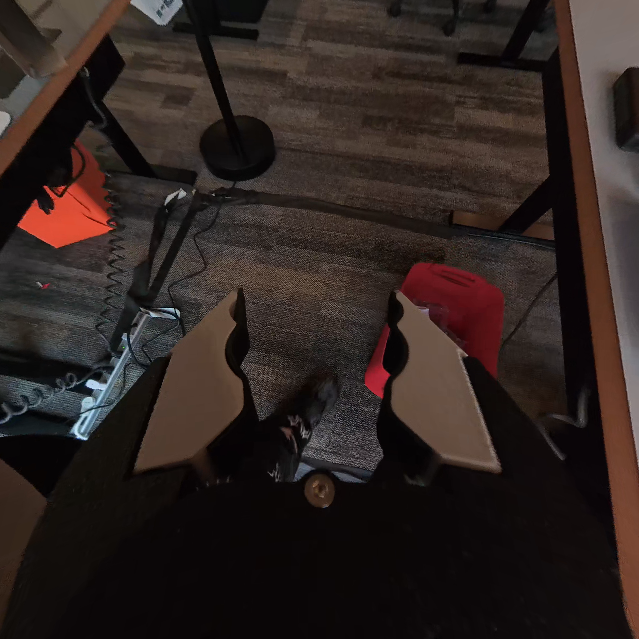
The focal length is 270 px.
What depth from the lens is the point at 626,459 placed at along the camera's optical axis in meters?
0.278

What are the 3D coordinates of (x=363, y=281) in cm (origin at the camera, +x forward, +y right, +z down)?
(117.3, 19.3, -16.5)

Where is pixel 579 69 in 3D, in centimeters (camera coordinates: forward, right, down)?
(46.3, 44.9, -43.2)

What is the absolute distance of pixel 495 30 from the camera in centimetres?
174.3

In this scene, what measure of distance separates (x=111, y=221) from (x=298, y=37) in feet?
5.534

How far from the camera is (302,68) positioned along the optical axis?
5.404 ft

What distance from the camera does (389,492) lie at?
0.170 feet

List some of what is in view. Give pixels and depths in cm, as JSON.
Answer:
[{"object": "orange bin", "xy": [69, 214], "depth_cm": 111.0}, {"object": "power strip", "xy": [117, 370], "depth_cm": 103.6}]

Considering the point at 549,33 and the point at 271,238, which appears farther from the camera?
the point at 549,33

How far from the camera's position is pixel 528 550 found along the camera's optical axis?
0.047 meters

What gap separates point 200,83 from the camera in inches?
63.56

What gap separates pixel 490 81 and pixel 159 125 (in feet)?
6.359

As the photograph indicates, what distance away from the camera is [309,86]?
159.2cm

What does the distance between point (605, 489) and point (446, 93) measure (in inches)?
78.64

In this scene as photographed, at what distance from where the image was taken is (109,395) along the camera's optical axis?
1029 mm

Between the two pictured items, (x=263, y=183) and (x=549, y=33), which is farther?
(x=549, y=33)

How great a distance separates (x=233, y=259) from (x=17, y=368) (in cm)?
87.8

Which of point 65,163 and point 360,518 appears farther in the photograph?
point 65,163
